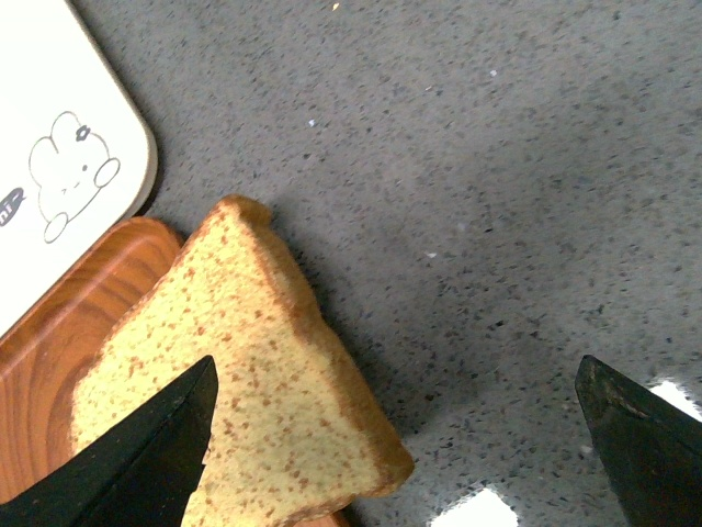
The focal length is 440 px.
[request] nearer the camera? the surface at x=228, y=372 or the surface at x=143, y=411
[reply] the surface at x=143, y=411
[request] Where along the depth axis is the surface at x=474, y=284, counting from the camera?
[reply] roughly 16.3 cm
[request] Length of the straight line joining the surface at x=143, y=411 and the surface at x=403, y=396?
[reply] roughly 10.6 cm
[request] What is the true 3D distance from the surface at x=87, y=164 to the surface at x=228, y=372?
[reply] roughly 17.5 cm
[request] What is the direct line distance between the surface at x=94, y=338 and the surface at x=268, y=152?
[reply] roughly 13.0 cm
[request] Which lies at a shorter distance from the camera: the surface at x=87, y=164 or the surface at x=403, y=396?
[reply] the surface at x=403, y=396
